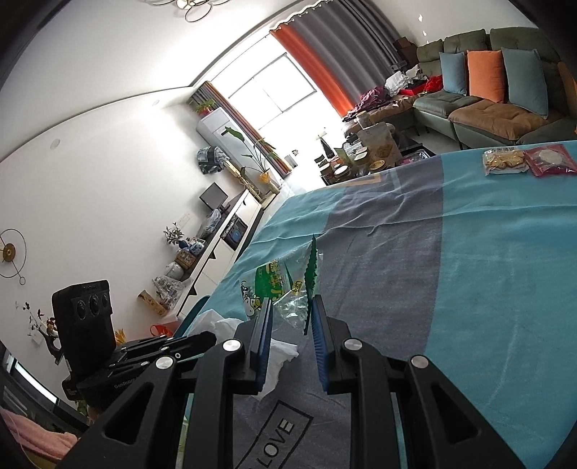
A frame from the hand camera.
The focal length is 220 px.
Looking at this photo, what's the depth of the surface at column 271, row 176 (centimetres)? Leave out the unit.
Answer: 337.5
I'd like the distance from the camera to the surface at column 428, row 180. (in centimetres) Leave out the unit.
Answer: 22.2
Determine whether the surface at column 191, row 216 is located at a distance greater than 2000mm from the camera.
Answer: Yes
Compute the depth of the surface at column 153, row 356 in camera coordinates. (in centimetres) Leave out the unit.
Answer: 15.6
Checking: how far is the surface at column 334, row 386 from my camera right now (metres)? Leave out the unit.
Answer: 0.065
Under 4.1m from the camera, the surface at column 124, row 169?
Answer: Yes
